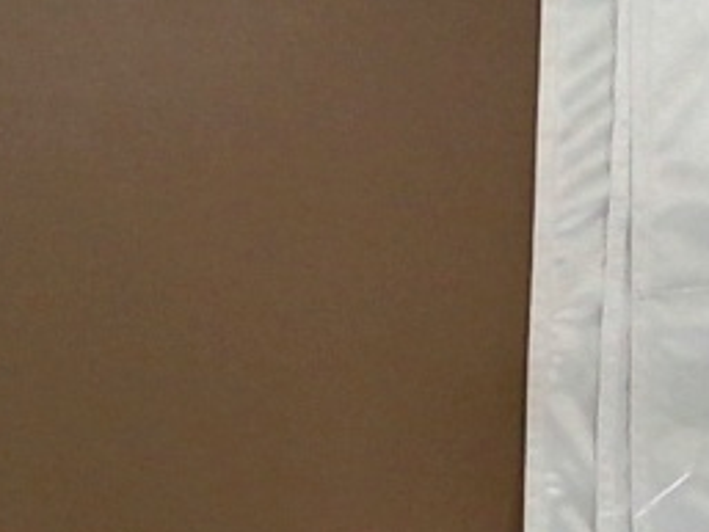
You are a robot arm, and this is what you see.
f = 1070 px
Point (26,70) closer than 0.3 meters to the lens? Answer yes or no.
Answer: No.
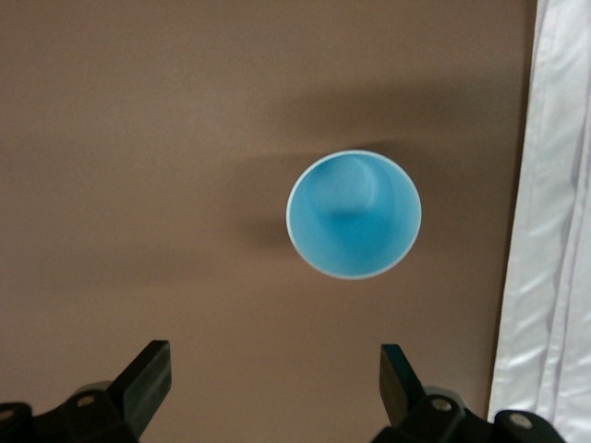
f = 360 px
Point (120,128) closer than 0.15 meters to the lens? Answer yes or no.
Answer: No.
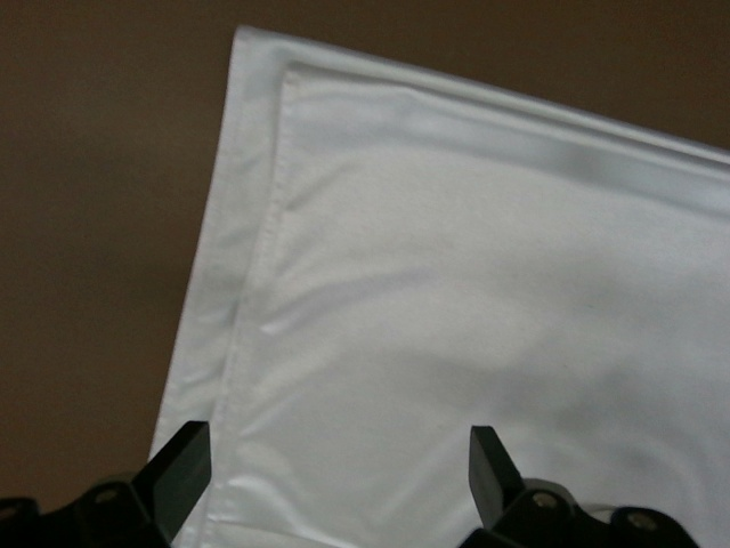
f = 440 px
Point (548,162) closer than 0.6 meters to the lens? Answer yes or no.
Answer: Yes.
